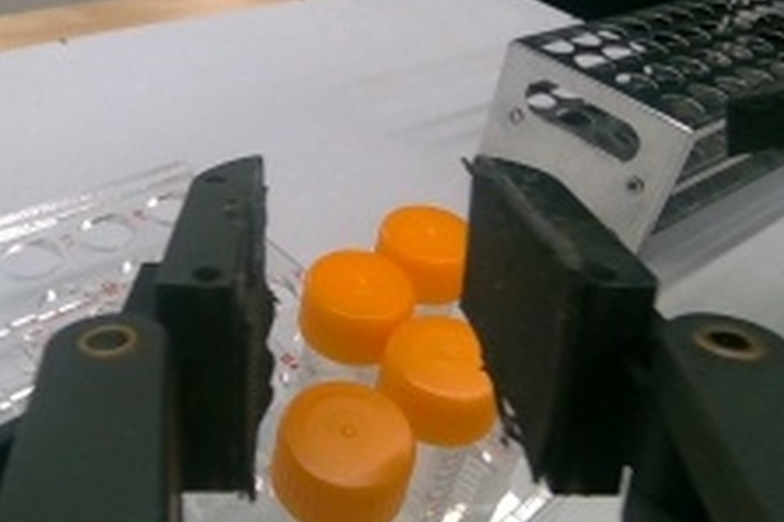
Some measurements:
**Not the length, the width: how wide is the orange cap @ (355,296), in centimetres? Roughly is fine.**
For the orange cap @ (355,296), the width is 2 centimetres.

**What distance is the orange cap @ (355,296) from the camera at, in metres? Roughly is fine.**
The distance between the lens and the orange cap @ (355,296) is 0.14 metres.

